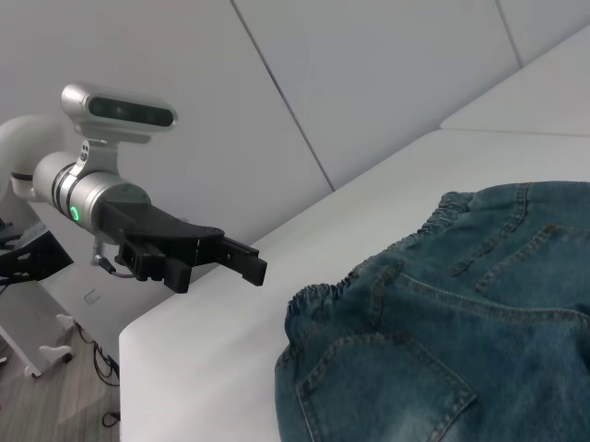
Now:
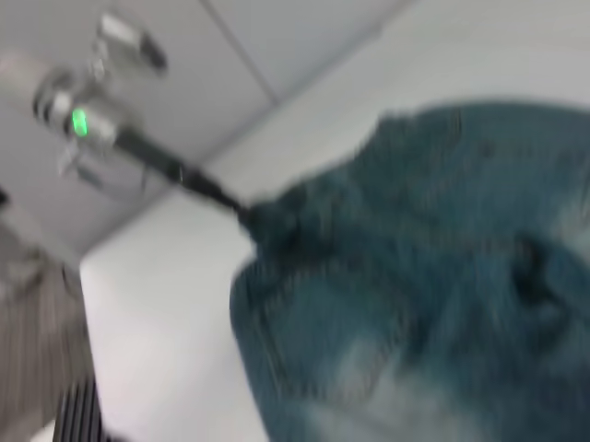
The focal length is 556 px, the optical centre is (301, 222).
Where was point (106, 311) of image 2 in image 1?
[140, 378]
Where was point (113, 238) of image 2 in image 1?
[157, 309]
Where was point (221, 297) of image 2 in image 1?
[262, 370]
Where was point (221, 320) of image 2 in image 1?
[260, 393]
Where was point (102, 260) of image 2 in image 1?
[143, 329]
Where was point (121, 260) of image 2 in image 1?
[162, 330]
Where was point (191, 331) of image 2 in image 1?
[226, 402]
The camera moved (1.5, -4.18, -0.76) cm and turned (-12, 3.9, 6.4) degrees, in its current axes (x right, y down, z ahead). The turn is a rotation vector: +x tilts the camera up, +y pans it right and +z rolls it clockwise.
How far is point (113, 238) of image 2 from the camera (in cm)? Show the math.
Match in image 1: (157, 309)
Lens distortion: small
Corrected for the turn = (157, 309) rotated by (12, -3.9, -6.4) degrees = (122, 210)
Parallax in y = 210 - 238 = -28 px
Pixels from centre = 210 - 222 = -12 px
Depth = (focal length · move down - pixels from centre · move ahead) / parallax = (556 · (-4.18) - (-12) · (-0.76)) / (-28) = (-2324.08 - 9.12) / (-28) = -2333.2 / (-28) = 83.3 cm
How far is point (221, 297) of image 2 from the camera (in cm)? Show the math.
Match in image 1: (262, 370)
Lens distortion: small
Corrected for the turn = (262, 370) rotated by (12, -3.9, -6.4) degrees = (236, 256)
Parallax in y = 256 - 297 = -41 px
Pixels from centre = 256 - 222 = 34 px
Depth = (focal length · move down - pixels from centre · move ahead) / parallax = (556 · (-4.18) - 34 · (-0.76)) / (-41) = (-2324.08 - (-25.84)) / (-41) = -2298.24 / (-41) = 56.1 cm
